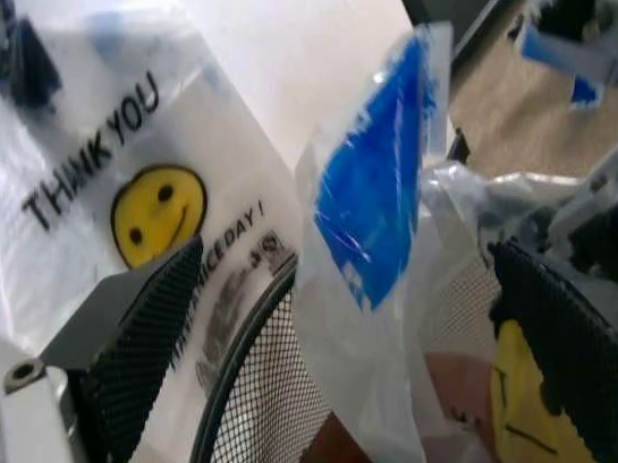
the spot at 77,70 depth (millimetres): 344
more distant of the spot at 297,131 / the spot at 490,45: spot at 490,45
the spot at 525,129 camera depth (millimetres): 686
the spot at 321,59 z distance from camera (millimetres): 550
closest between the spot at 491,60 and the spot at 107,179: spot at 107,179
